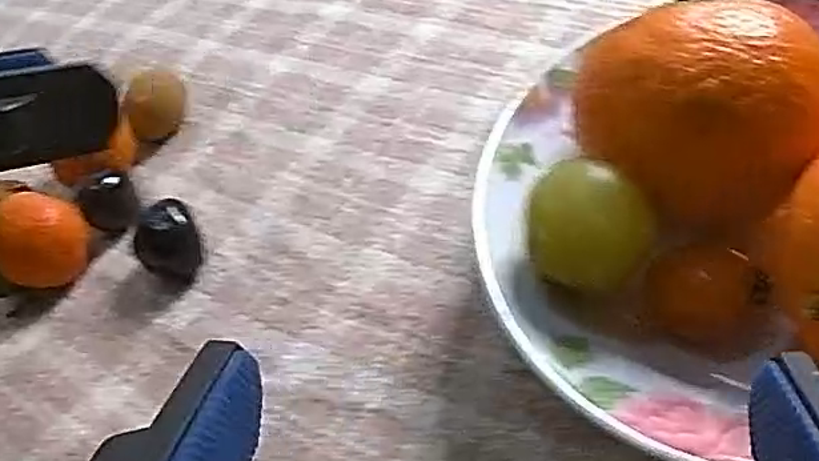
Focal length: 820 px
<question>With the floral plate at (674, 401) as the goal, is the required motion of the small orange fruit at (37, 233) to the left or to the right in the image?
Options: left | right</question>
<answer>right</answer>
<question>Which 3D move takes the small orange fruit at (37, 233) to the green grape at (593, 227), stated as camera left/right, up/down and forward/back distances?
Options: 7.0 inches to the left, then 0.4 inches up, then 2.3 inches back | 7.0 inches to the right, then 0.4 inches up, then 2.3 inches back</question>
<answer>7.0 inches to the right, then 0.4 inches up, then 2.3 inches back</answer>
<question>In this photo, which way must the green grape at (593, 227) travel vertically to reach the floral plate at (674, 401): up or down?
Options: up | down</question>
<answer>down</answer>
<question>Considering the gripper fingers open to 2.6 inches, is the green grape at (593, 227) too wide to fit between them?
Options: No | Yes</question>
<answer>No</answer>
